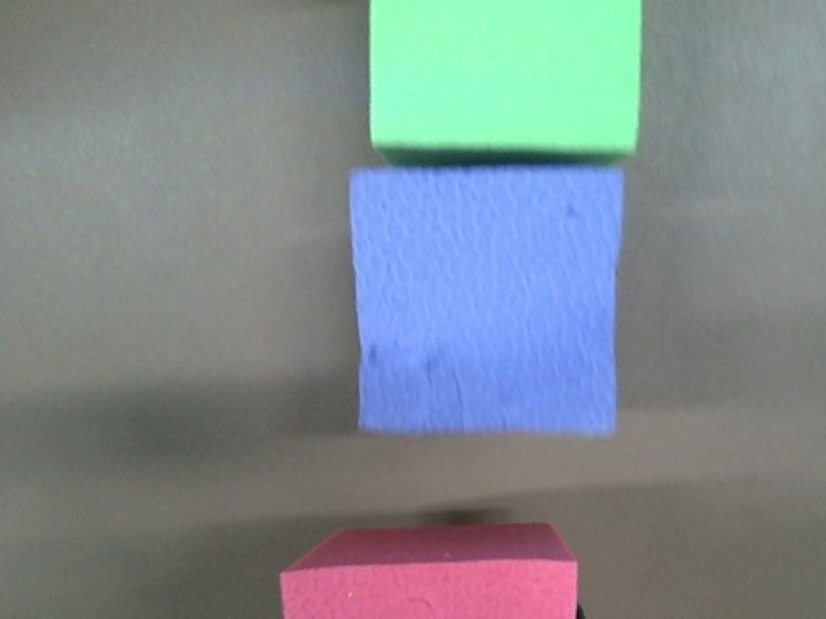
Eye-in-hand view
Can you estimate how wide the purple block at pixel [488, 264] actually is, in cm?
Around 5.7 cm
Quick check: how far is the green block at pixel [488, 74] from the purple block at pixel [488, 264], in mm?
Around 39 mm
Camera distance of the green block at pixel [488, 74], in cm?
Around 13.6 cm
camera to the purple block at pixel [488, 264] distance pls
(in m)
Around 0.143 m
